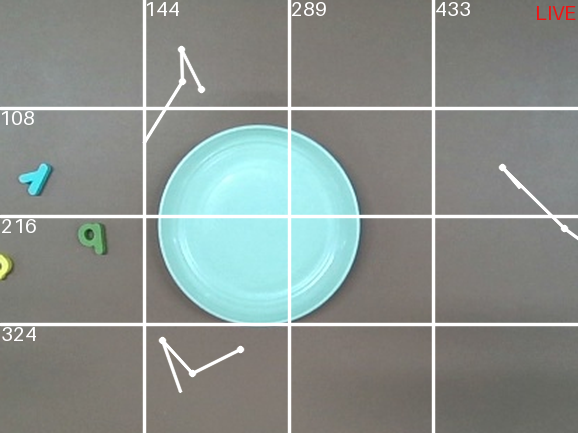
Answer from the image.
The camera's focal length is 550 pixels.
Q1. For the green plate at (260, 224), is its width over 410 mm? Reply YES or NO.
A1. NO

